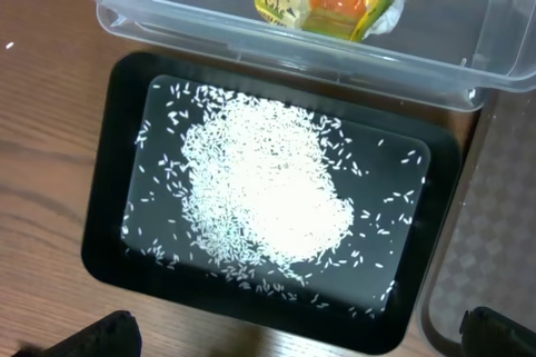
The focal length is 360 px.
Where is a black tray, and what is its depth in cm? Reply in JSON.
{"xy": [187, 281], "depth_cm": 32.7}
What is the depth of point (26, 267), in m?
0.34
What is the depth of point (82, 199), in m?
0.33
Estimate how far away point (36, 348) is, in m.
0.35
